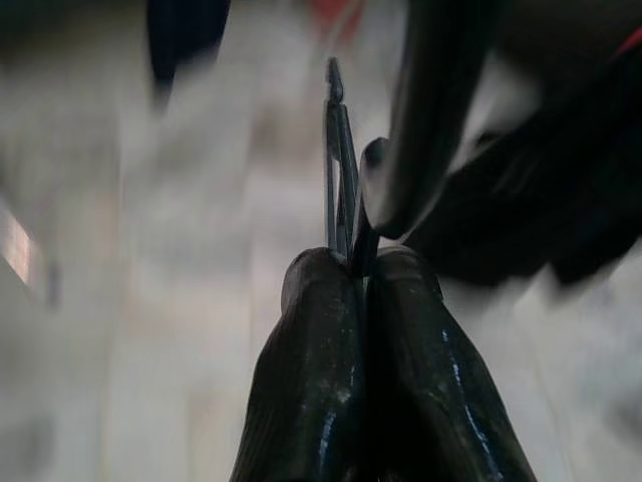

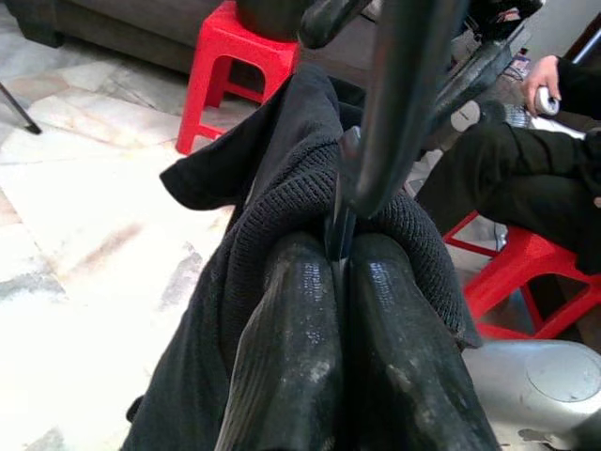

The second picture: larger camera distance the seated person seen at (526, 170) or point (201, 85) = Point (201, 85).
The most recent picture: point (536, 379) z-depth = 290 millimeters.
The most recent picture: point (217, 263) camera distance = 112 millimeters.
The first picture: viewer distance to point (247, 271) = 872 millimeters.
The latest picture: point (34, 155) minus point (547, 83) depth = 223 millimeters.
